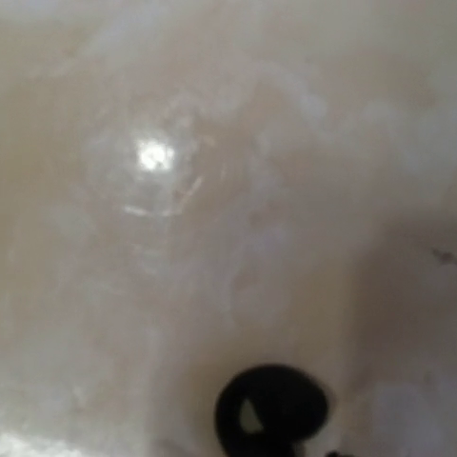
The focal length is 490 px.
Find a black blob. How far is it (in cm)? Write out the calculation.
Position in the image: (288, 402)
Edge pixels: (215, 410), (327, 410)
Size in the image = 327 - 215 = 112 px
True size: about 2.6 cm
Distance = focal length * true size / size in the image = 490 * 2.6 / 112 = 11.4 cm
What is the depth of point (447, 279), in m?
0.102
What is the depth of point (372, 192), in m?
0.105
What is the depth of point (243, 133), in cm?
10.9
